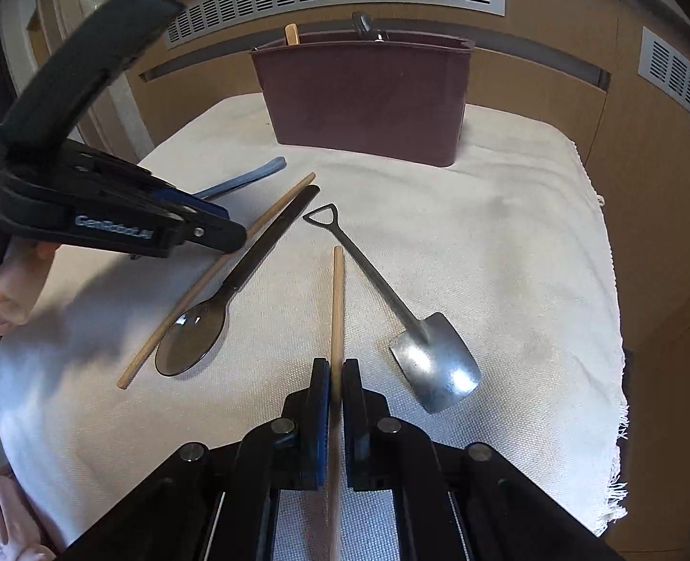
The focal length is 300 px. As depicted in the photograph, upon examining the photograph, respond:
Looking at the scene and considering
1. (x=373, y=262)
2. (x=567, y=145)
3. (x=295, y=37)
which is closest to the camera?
(x=373, y=262)

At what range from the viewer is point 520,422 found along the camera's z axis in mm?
103

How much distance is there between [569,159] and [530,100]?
0.393 ft

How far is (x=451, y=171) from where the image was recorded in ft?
0.724

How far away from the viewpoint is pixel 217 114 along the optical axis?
1.249ft

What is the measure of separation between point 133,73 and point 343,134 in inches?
26.08

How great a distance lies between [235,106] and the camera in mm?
391

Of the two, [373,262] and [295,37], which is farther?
[295,37]

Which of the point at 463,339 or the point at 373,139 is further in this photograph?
the point at 373,139

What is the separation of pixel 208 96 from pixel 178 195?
1.556 ft

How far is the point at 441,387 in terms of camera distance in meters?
0.121

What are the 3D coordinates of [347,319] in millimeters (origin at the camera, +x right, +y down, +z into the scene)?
(1, 20, 148)

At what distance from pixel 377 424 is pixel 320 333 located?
2.91 inches

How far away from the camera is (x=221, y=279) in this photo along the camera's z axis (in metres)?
0.172

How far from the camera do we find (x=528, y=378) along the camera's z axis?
11.4cm

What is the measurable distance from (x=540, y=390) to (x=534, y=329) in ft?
0.107

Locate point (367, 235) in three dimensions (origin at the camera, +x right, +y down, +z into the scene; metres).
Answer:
(0.014, -0.028, 0.183)

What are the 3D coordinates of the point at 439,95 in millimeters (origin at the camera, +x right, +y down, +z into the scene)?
(69, -134, 177)

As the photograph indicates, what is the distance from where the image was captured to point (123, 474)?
9.8 cm

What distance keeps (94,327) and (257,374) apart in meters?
0.145

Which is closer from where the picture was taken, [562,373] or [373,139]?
[562,373]

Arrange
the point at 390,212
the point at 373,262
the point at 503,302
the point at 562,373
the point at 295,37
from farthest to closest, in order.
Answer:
the point at 295,37, the point at 390,212, the point at 373,262, the point at 503,302, the point at 562,373

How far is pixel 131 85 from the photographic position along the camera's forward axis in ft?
1.556
